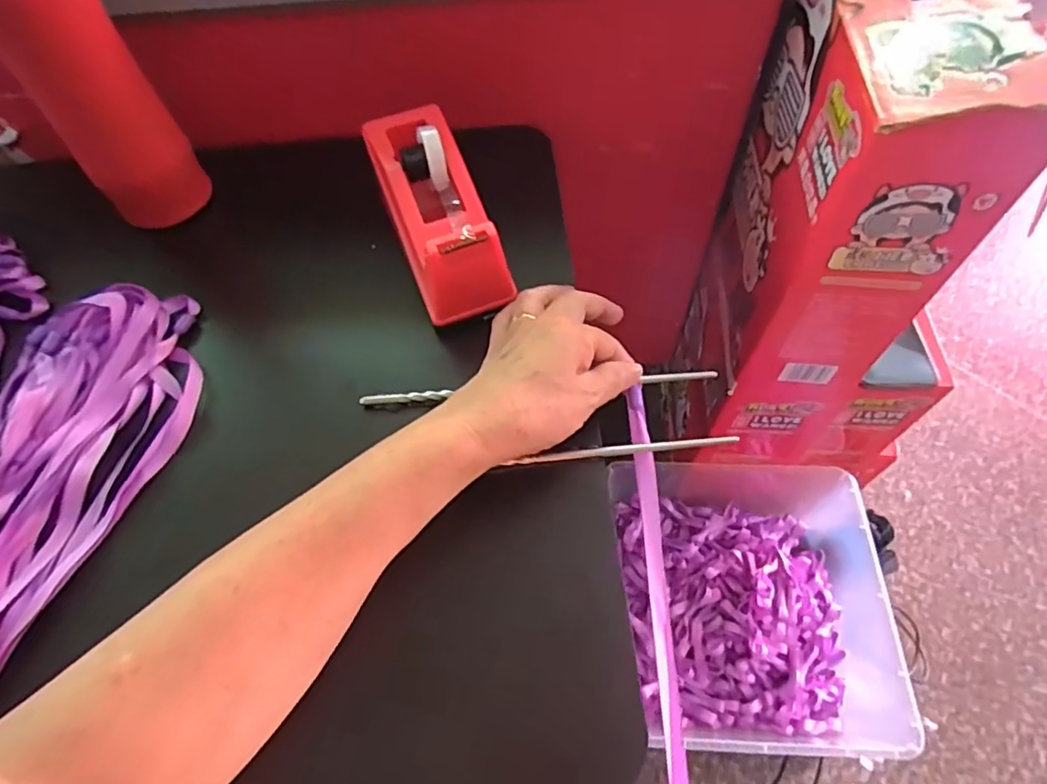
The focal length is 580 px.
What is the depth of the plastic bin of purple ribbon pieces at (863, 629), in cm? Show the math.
Endpoints: (790, 465), (790, 755)
True span ≈ 33.6 cm
Span in the image = 755 - 465 = 290 px
Depth = focal length · true span / span in the image = 580 · 33.6 / 290 = 67.2 cm
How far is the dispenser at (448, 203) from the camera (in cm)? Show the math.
Endpoints: (401, 112), (479, 314)
True span ≈ 14.8 cm
Span in the image = √((479 - 401)² + (314 - 112)²) = 217 px
Depth = focal length · true span / span in the image = 580 · 14.8 / 217 = 39.6 cm
